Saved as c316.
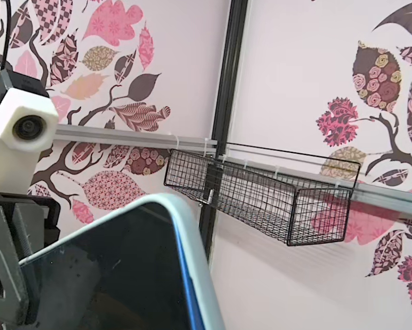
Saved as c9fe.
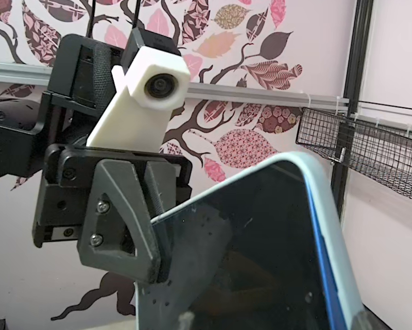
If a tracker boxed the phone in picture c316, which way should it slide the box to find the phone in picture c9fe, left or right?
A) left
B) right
B)
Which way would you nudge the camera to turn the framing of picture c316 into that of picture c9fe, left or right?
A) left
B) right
A)
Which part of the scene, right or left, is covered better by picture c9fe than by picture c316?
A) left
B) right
A)
